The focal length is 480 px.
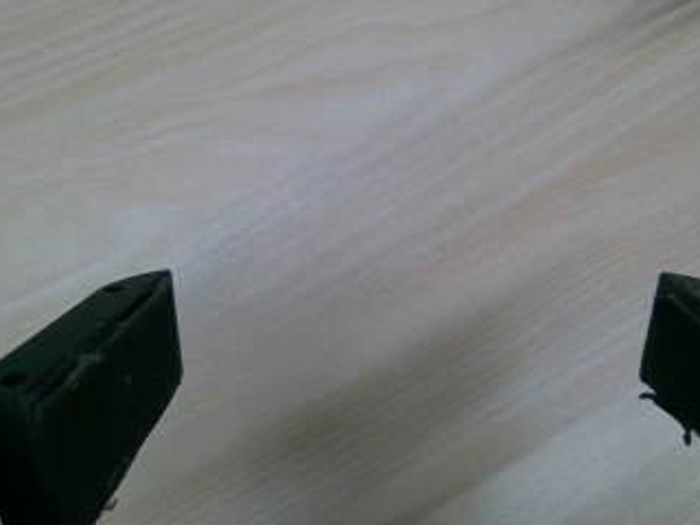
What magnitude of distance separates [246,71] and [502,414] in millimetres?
134

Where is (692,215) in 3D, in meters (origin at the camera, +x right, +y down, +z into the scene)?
(0.108, -0.015, 0.145)

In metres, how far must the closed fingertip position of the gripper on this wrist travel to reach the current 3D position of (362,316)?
0.03

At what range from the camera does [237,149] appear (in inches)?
5.95

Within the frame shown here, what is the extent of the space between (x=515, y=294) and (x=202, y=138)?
108 millimetres

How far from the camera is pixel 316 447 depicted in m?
0.13

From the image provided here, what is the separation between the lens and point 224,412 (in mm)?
132

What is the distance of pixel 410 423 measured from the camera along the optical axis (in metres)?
0.13

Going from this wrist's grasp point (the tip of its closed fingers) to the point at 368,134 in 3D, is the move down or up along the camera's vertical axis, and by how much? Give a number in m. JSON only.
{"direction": "up", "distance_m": 0.049}

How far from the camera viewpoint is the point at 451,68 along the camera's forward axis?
158 millimetres

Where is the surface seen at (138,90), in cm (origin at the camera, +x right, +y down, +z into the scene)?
(-6.9, -5.6, 15.6)

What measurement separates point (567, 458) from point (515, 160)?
0.09 meters

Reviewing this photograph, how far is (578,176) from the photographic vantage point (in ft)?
0.49

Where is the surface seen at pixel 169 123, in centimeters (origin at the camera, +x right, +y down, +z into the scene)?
(-5.7, -4.4, 15.3)

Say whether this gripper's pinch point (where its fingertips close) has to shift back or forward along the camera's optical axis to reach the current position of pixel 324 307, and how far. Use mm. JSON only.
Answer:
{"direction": "forward", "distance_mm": 26}

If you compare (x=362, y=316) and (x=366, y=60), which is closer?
(x=362, y=316)

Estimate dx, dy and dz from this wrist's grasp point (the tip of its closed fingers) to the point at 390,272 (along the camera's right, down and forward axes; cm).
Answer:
(-0.2, -0.5, 2.8)

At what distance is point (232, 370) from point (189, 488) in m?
0.03

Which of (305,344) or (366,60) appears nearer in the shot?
(305,344)

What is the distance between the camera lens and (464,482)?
5.00 inches

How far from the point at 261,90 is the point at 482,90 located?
73 mm

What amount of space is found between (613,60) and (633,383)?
108 mm

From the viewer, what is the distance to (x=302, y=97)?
0.16m

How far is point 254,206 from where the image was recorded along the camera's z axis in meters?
0.15
